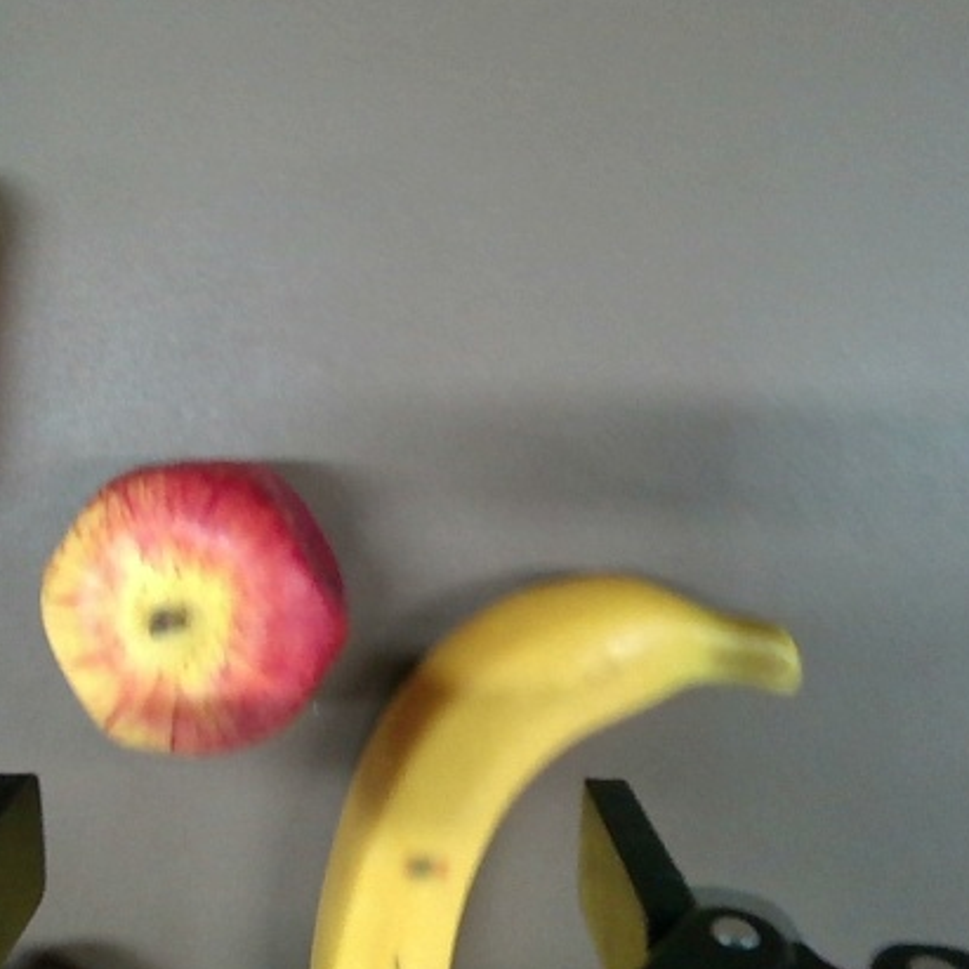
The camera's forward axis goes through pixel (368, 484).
Work out the vector from the gripper's fingertips to the banana, giving x, y, z in centimetres along the camera axes x right, y down, z forward.
Answer:
(6.0, -1.9, 6.2)
What are the components, in centimetres, of the vector that starts at the fingertips and ends at the apple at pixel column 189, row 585? Use camera axes x right, y down, z forward.
Answer:
(-2.9, -4.0, 3.5)
